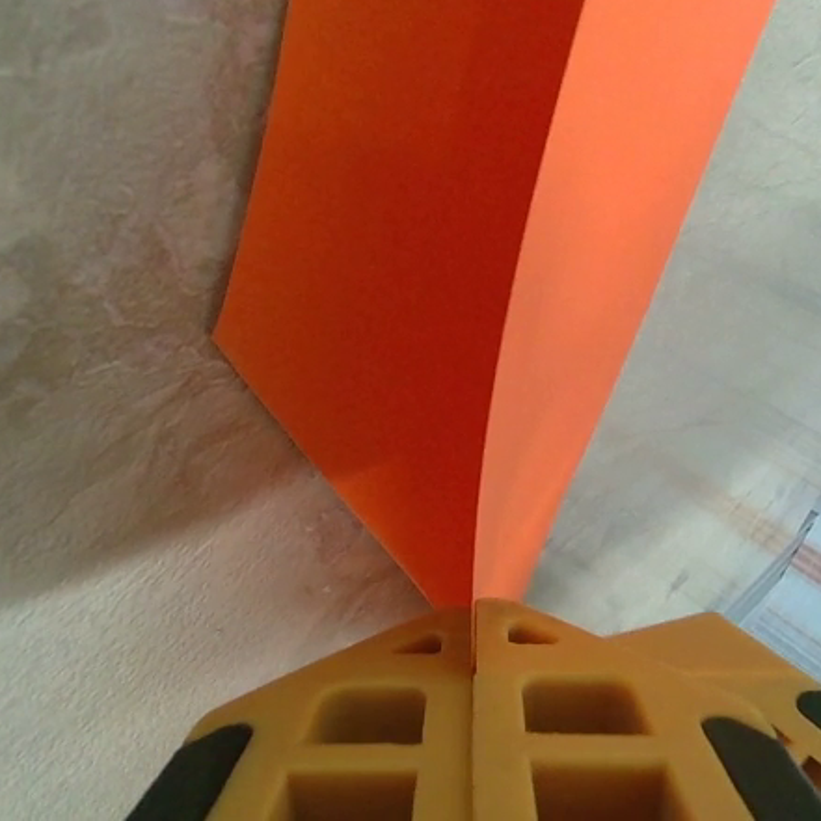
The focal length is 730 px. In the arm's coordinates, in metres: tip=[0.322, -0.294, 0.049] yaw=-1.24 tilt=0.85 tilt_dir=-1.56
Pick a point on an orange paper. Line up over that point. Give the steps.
Orange paper: at (501, 99)
Spot straight below the gripper: (318, 504)
Gap right in the picture ≈ 0.009 m
Gap up in the picture ≈ 0.066 m
Picture right, in the arm's axes = (cos(yaw), sin(yaw)) = (cos(-1.24), sin(-1.24)) = (0.325, -0.946)
Picture up, in the arm's axes = (-sin(yaw), cos(yaw)) = (0.946, 0.325)
Move = gap right * picture right + gap up * picture up = 0.009 * (0.325, -0.946) + 0.066 * (0.946, 0.325) = (0.065, 0.013) m
Target = tip + move = (0.322, -0.294) + (0.065, 0.013) = (0.387, -0.281) m
Distance to move = sqrt(0.065^2 + 0.013^2) = 0.066 m
Lined up before moving (within 0.02 m)? 0.066 >= 0.02, so no
